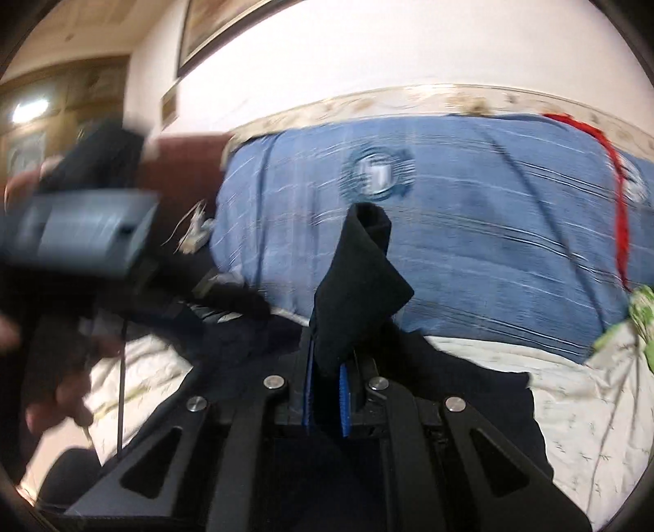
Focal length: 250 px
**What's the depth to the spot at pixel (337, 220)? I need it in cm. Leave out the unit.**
50.9

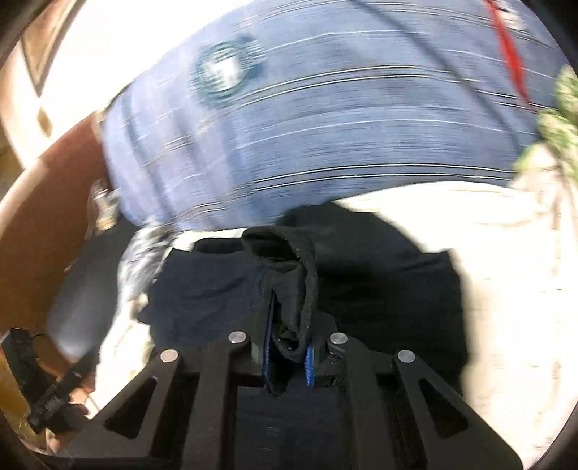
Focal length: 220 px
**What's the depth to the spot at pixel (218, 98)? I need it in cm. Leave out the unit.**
33.2

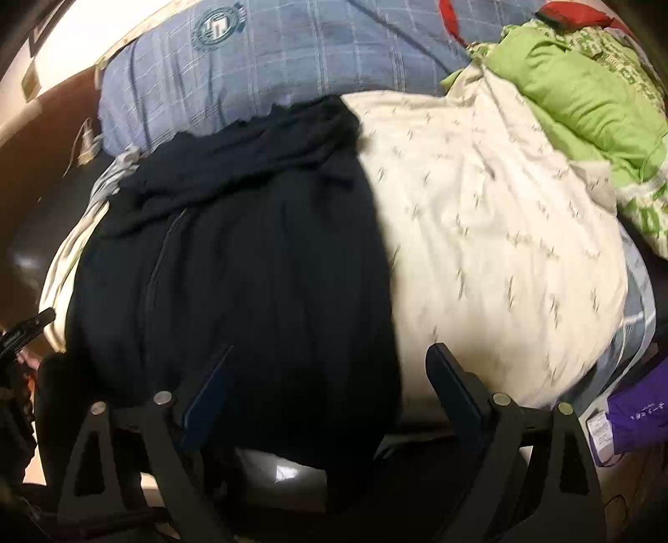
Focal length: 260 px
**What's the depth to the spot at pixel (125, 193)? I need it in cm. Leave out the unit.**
33.0

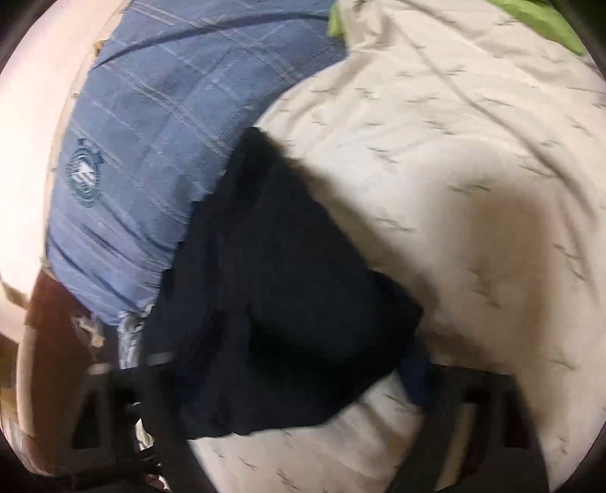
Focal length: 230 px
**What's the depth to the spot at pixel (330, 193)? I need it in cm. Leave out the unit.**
21.8

